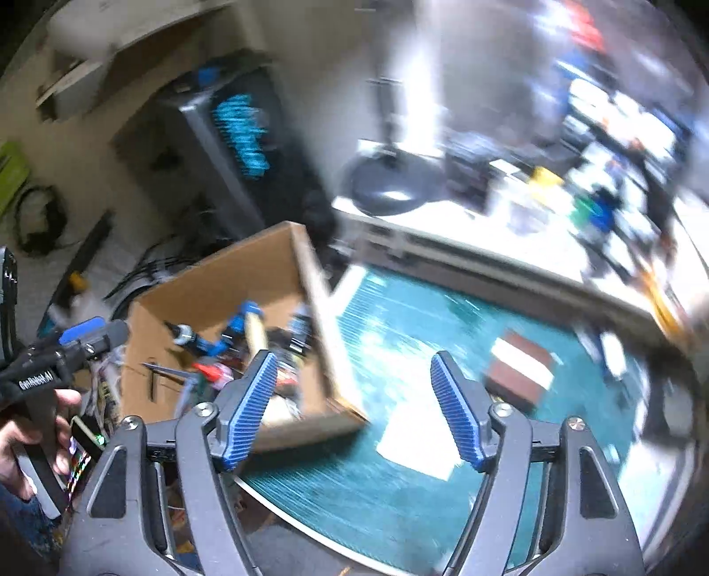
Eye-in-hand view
Prompt: What's the camera's distance to the spot at (256,301)? Tell me briefly.
Response: 46.9 cm from the camera.

Prompt: What is the distance between the spot at (256,301) and the spot at (255,168), measured point to point? Tell me briefly.
Response: Estimated: 23.1 cm.

Prompt: Pick the farther one: the spot at (170,83) or the spot at (469,315). Answer in a sentence.
Response: That's the spot at (469,315).

Prompt: Quick one: depth of the spot at (294,402)? Answer in a sentence.
Response: It's about 35.7 cm away.

Prompt: Work out how far the spot at (227,325) is from the camera's viewpoint. Tell me briefly.
Response: Close to 44.1 cm.

Prompt: For this image, determine the depth of the spot at (180,214). Answer in a sentence.
Response: Its depth is about 76.2 cm.

